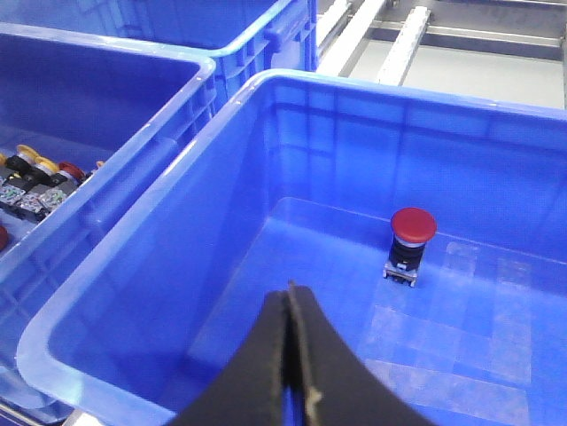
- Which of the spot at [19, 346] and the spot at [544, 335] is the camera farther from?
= spot at [544, 335]
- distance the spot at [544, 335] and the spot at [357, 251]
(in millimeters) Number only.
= 180
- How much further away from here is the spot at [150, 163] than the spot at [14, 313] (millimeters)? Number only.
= 82
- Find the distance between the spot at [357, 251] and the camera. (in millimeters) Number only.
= 462
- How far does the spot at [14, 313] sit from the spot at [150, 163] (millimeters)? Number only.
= 146
